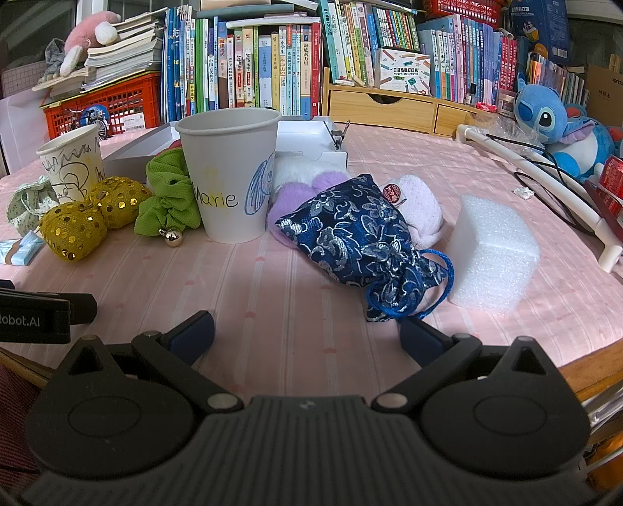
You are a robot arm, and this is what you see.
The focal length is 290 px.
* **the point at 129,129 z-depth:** 0.54 meters
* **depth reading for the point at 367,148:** 0.43 meters
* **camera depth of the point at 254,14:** 0.46 meters
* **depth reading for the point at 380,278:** 0.15 meters
